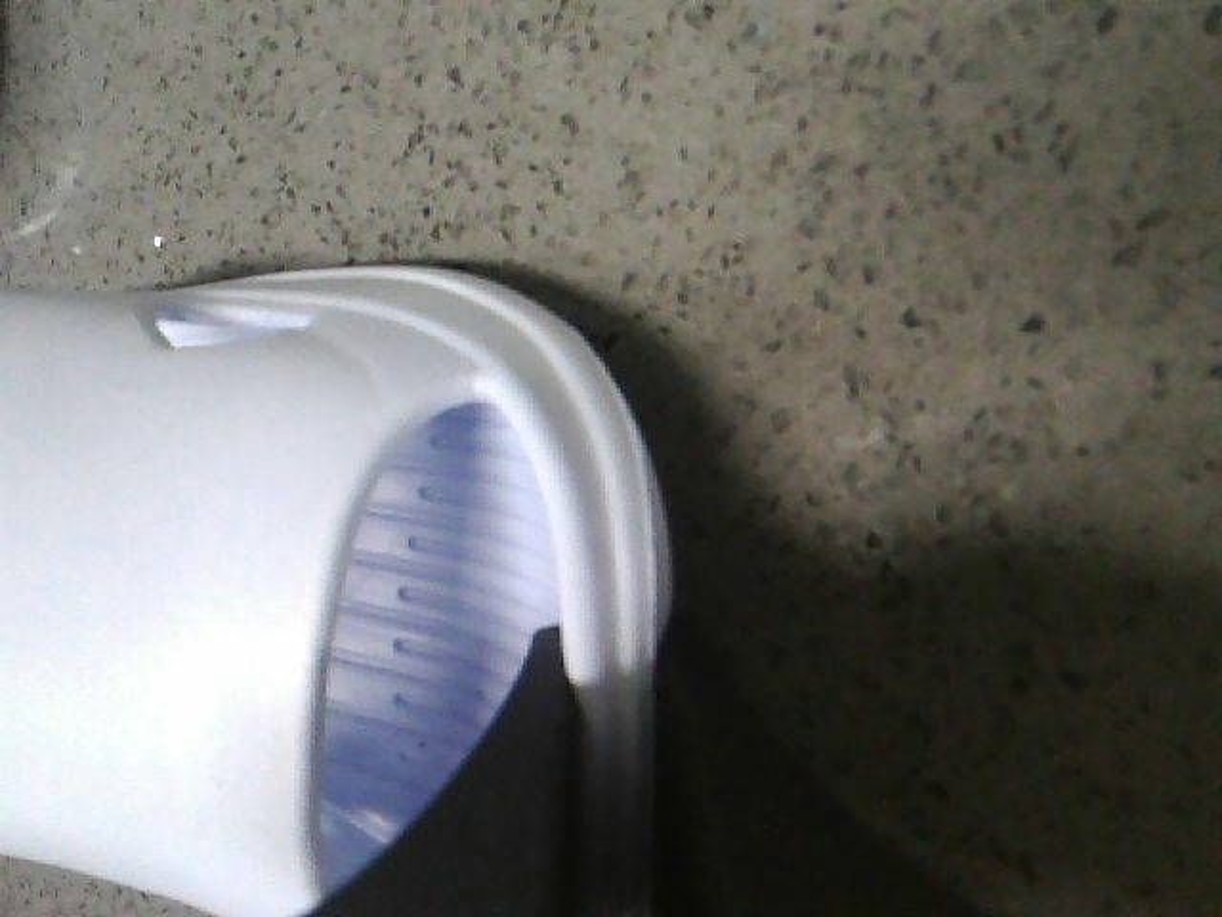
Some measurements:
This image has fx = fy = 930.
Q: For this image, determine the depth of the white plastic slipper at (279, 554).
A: 114 mm
